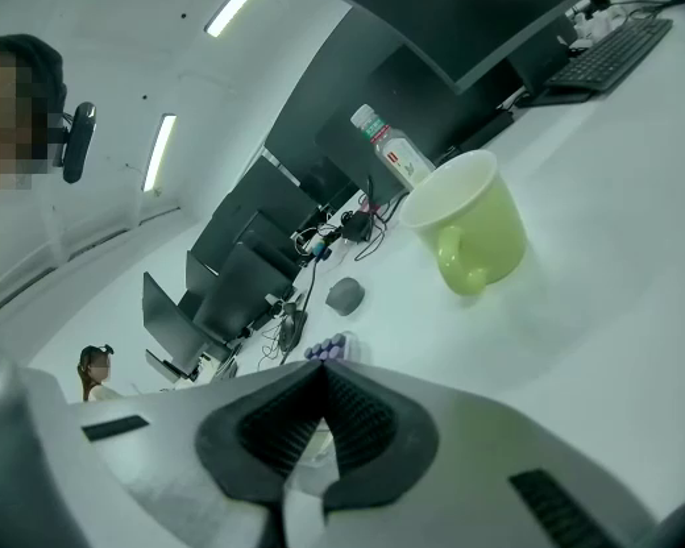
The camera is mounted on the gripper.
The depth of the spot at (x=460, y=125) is 33.4 centimeters.
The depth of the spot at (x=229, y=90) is 204.4 centimeters.
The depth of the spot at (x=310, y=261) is 65.6 centimeters.
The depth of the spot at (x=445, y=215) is 12.3 centimeters.
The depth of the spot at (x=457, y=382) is 12.9 centimeters.
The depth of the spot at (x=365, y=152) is 39.9 centimeters.
